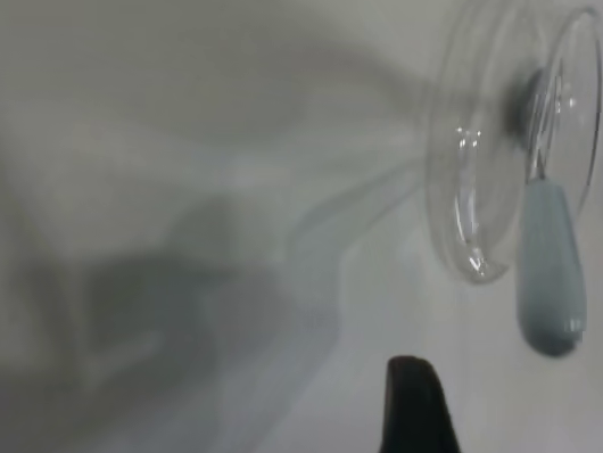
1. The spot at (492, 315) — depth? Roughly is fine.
27 cm
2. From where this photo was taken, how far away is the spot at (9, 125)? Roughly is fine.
9 cm
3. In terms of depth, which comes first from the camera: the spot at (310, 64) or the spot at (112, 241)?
the spot at (112, 241)
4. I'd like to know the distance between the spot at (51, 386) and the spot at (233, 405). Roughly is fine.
5 cm
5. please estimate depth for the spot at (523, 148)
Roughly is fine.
26 cm
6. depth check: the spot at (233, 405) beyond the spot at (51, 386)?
yes
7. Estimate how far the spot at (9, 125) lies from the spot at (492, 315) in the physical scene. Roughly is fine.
22 cm
